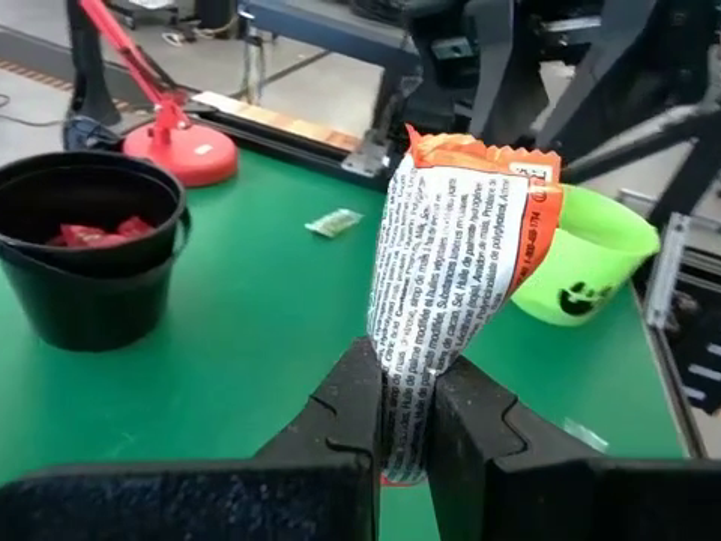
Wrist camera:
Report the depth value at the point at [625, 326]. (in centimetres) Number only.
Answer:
58.2
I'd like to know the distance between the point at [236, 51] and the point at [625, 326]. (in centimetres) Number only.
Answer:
397.7
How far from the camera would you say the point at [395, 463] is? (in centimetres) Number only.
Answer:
9.2
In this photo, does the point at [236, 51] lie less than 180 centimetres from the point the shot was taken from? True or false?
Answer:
false
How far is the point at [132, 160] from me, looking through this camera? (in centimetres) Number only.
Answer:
42.2
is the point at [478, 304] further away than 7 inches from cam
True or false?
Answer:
false
